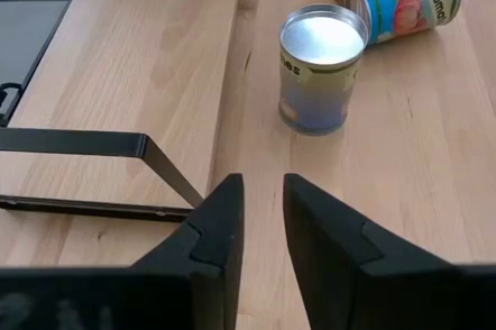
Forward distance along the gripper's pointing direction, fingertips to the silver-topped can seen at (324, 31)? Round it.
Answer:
Something like 20 cm.
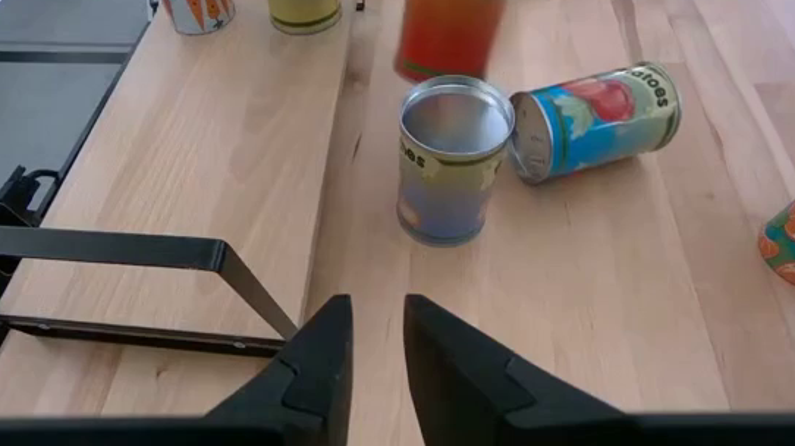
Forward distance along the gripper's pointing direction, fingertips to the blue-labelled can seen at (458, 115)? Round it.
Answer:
Something like 20 cm.
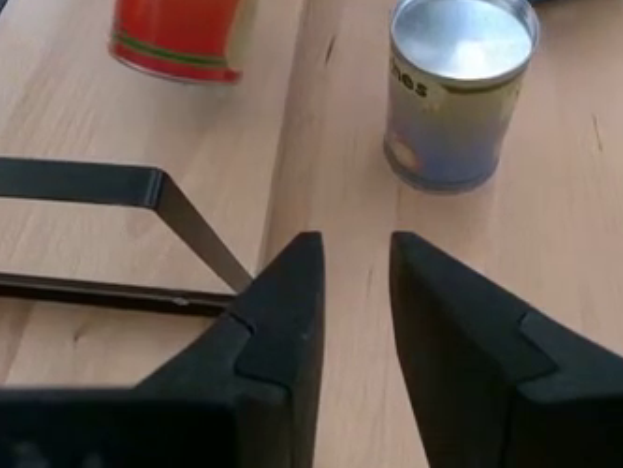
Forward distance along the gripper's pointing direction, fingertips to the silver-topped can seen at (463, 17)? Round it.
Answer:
Something like 19 cm.
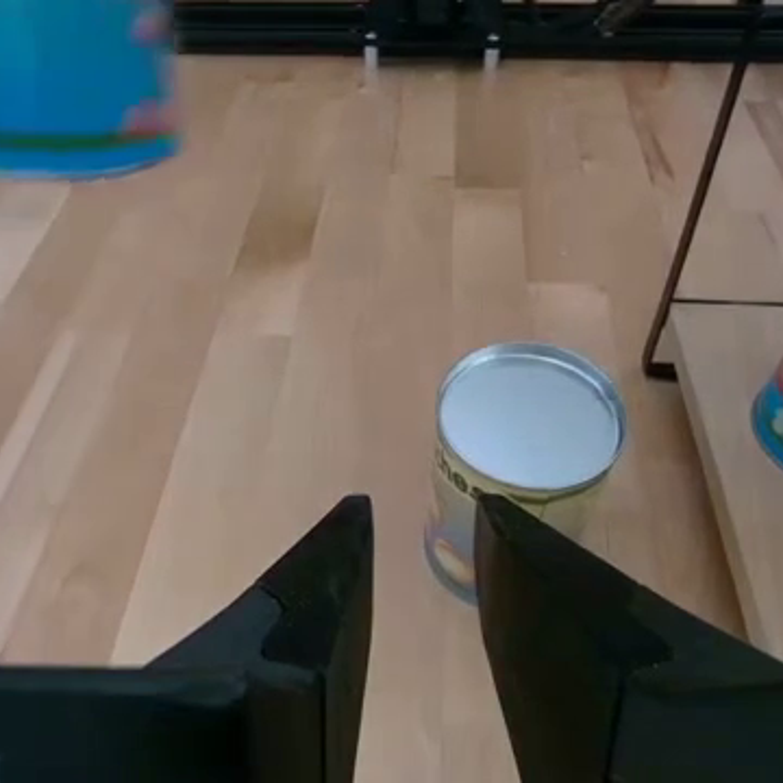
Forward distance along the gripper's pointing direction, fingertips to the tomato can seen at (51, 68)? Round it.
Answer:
Something like 10 cm.
